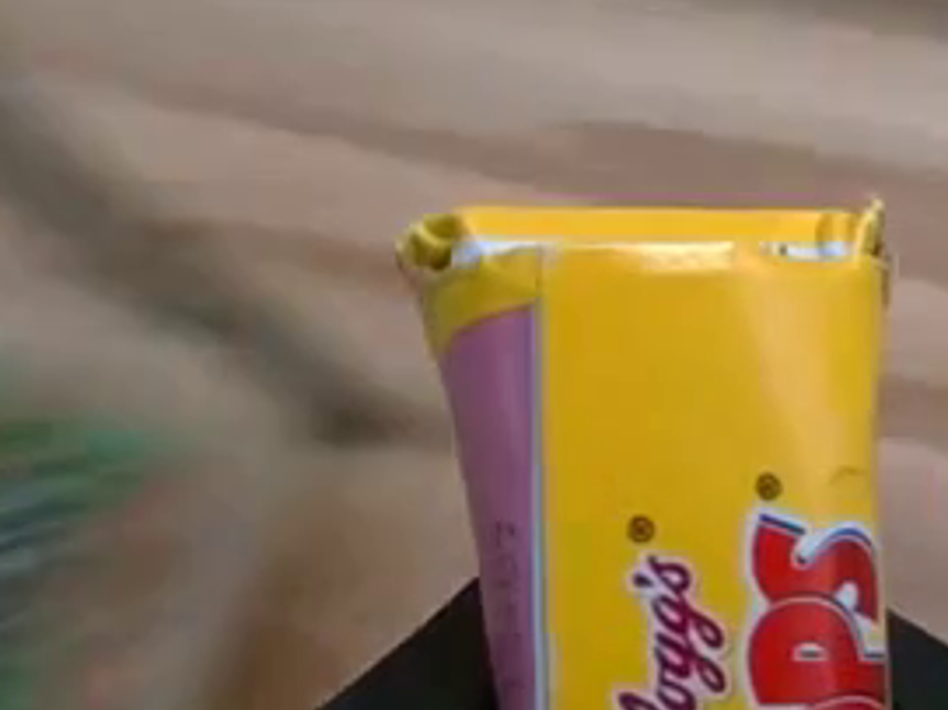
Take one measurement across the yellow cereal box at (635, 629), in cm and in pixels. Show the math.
True size ≈ 2.6 cm
Edge pixels: (487, 634), (886, 623)
Size in the image = sqrt((886 - 487)^2 + (634 - 623)^2) = 399 px
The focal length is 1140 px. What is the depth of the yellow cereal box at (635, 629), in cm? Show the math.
Distance = focal length * true size / size in the image = 1140 * 2.6 / 399 = 7.4 cm
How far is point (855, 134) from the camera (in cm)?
32.8
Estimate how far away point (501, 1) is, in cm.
37.6
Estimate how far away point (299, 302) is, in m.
0.361
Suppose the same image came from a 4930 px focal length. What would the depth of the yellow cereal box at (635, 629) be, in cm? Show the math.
Distance = focal length * true size / size in the image = 4930 * 2.6 / 399 = 32.1 cm
